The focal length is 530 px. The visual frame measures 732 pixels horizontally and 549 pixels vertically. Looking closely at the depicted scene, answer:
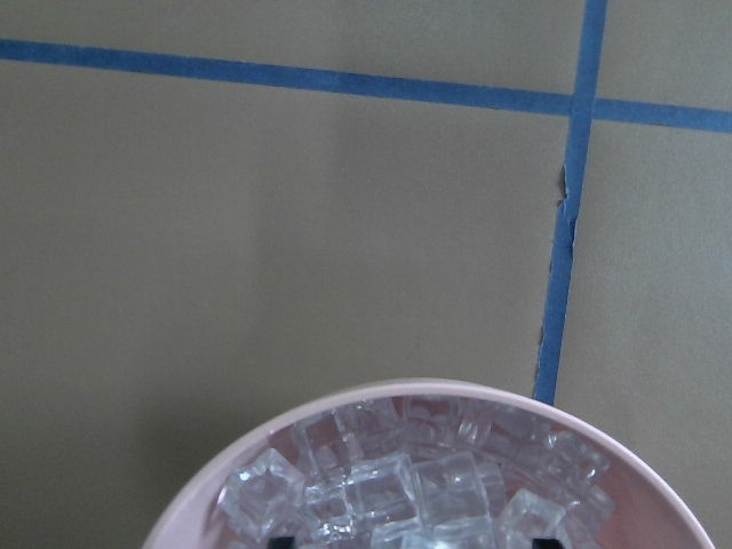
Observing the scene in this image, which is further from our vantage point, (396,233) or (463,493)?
(396,233)

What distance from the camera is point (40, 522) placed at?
0.27 meters

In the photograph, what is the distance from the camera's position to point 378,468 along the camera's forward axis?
0.680 ft

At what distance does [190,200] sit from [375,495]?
0.534 ft

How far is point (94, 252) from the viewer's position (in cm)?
26.5

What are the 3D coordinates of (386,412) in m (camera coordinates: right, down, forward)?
(0.007, 0.056, 0.213)

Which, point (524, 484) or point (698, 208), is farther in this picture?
point (698, 208)

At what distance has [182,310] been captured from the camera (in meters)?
0.27

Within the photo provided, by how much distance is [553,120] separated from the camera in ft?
0.83

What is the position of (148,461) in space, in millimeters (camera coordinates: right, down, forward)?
(-112, 96, 269)

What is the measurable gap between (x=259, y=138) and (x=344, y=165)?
4.4 centimetres

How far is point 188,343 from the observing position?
0.27 meters

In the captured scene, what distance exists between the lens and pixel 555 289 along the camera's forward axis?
0.845 feet

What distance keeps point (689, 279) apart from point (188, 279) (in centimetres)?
24.5

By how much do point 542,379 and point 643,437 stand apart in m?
0.06

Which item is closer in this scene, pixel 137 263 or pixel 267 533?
pixel 267 533

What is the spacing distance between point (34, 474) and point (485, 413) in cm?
23.4

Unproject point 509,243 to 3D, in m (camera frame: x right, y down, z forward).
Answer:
(0.069, -0.014, 0.257)

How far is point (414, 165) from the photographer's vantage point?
0.26m

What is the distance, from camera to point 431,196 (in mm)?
258

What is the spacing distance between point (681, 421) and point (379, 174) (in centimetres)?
19.1
